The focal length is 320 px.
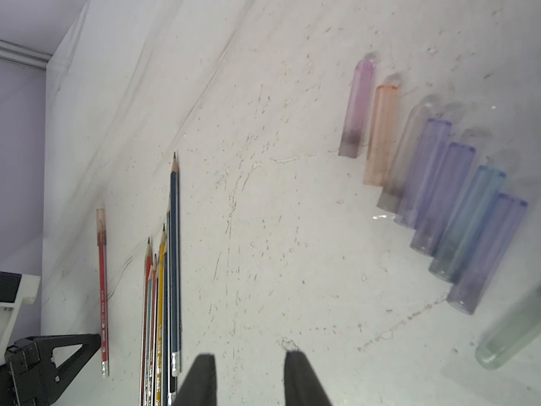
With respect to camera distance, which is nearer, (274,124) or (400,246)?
(400,246)

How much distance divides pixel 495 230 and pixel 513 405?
0.206 feet

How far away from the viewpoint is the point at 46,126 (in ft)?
2.22

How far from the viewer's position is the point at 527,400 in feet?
0.44

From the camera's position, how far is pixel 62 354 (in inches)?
17.09

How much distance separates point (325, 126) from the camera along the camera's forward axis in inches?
7.55

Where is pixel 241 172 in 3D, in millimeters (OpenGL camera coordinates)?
(-23, 22, -240)

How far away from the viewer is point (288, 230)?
210 mm

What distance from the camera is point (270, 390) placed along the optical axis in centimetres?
21.9

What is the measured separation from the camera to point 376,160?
16.9 centimetres

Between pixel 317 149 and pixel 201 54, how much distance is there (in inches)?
6.06

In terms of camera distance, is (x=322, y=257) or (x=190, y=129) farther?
(x=190, y=129)

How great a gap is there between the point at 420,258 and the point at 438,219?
20 mm

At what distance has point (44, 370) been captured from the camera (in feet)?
1.15

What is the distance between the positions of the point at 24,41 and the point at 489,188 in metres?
0.89

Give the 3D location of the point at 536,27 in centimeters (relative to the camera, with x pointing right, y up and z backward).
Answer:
(10.2, 6.3, -12.9)

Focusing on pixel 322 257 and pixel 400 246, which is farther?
pixel 322 257

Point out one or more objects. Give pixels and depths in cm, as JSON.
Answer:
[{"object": "translucent cover", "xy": [101, 219], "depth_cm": 42.3}, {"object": "red pencil", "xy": [102, 293], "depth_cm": 40.8}]
